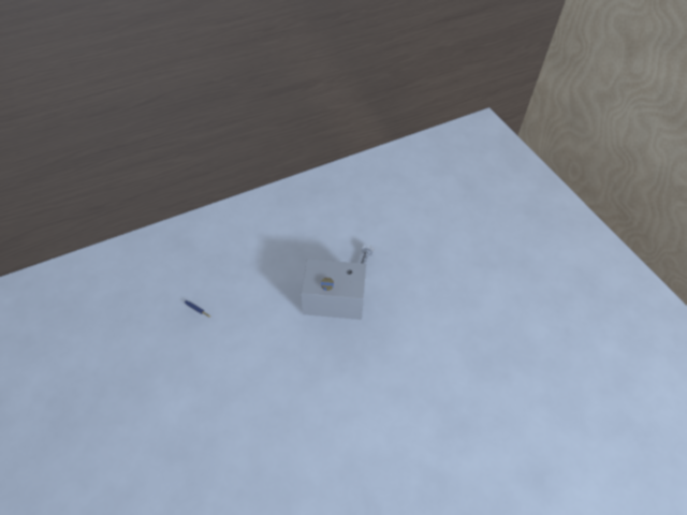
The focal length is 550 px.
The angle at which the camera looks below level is 54°.
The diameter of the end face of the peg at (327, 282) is 17 mm.
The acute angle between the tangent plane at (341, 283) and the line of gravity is 90°.
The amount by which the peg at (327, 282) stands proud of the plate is 7 mm.
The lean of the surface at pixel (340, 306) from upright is 0°.
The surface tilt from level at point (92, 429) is 0°.
